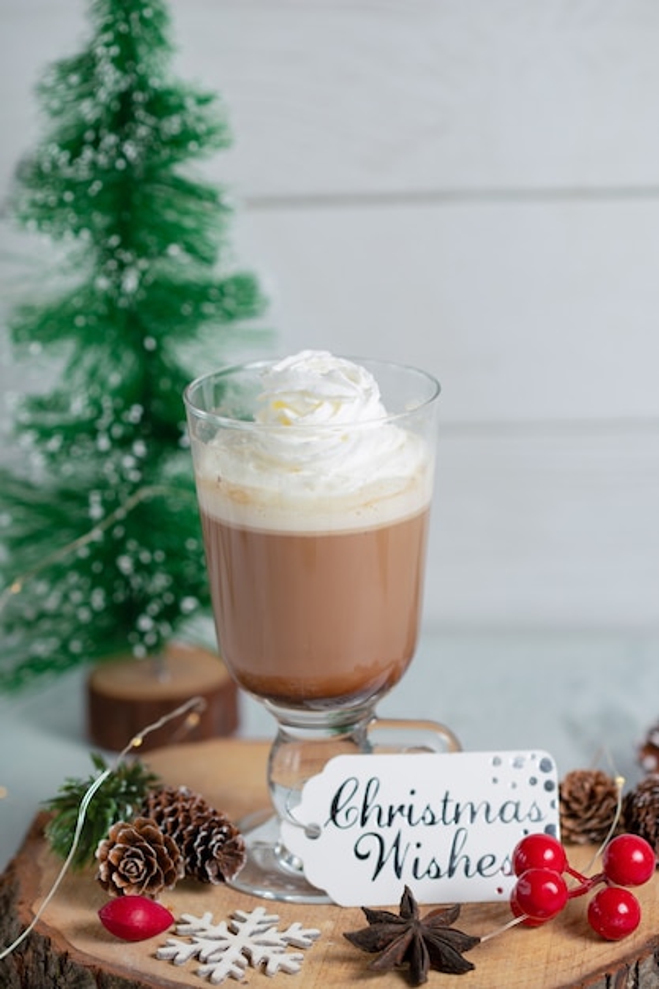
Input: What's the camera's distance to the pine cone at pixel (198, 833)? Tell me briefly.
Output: I'd estimate 58.7 cm.
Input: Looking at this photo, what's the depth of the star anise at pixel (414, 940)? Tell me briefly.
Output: The star anise at pixel (414, 940) sits about 54.3 cm away.
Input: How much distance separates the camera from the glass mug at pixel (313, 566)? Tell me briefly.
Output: Roughly 56.2 cm from the viewpoint.
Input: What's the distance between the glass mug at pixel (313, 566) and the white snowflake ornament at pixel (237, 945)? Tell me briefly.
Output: Roughly 10.1 cm.
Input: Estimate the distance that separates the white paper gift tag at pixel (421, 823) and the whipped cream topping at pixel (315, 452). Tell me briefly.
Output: Somewhere around 10.7 cm.
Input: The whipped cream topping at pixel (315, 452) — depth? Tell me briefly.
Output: Somewhere near 55.1 cm.
